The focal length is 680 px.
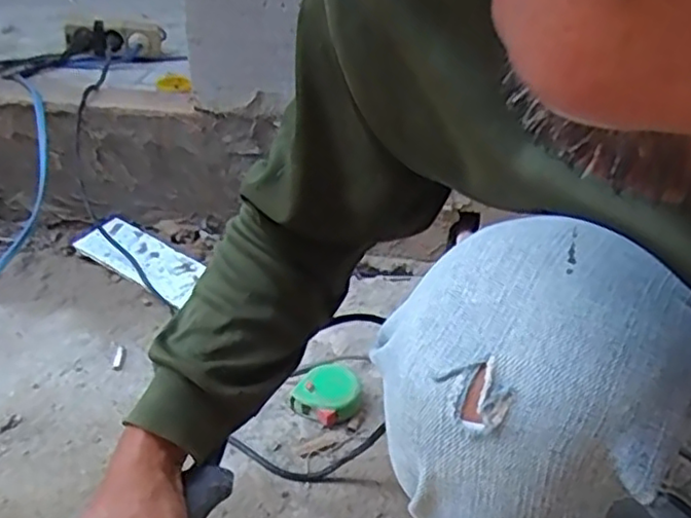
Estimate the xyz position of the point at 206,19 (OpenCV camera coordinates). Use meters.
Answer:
(-0.171, -0.294, 0.833)

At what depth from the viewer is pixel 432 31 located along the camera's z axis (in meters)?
0.276

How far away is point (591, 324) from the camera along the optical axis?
217 mm

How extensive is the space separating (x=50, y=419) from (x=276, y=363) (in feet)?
1.156

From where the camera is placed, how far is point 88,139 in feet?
3.075

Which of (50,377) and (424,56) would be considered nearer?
(424,56)

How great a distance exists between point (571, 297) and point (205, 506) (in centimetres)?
33.6

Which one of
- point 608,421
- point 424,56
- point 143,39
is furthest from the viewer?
point 143,39

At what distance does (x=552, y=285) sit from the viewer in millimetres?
228

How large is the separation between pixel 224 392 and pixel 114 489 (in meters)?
0.091

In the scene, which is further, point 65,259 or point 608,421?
point 65,259

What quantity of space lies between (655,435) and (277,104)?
72.8 cm

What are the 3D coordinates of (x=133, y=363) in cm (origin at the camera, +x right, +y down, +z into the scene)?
(-24.5, 12.0, 78.5)

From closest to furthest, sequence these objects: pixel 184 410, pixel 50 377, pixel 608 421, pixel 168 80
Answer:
pixel 608 421, pixel 184 410, pixel 50 377, pixel 168 80

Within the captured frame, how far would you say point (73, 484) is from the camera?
646mm

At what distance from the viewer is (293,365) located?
51.2cm

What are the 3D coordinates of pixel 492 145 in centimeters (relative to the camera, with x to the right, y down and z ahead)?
(6.2, -4.8, 28.7)

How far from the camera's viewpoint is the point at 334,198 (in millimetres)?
410

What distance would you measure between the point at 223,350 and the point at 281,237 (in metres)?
0.087

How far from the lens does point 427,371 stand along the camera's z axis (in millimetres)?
231

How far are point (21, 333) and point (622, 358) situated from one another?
0.782 meters

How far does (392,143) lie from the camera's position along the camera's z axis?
1.069 ft

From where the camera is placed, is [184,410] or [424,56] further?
[184,410]
